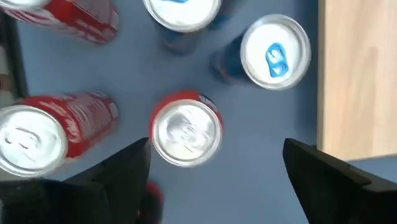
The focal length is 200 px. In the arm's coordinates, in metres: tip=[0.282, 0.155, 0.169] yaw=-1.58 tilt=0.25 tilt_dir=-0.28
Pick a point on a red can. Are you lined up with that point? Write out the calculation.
Red can: pixel (186, 131)
Where the gripper would land: (210, 129)
Gap right in the image: about -0.019 m
Gap up in the image: about -0.002 m
Image right, in the arm's axes = (cos(yaw), sin(yaw)) = (cos(-1.58), sin(-1.58)) = (-0.009, -1.000)
Image up, in the arm's axes = (-sin(yaw), cos(yaw)) = (1.000, -0.009)
Move = gap right * image right + gap up * image up = -0.019 * (-0.009, -1.000) + (-0.002) * (1.000, -0.009) = (-0.002, 0.019) m
Target = tip + move = (0.282, 0.155) + (-0.002, 0.019) = (0.280, 0.174) m
Distance to move = sqrt((-0.002)^2 + 0.019^2) = 0.019 m
Lined up (within 0.02 m)? 0.019 < 0.02, so yes
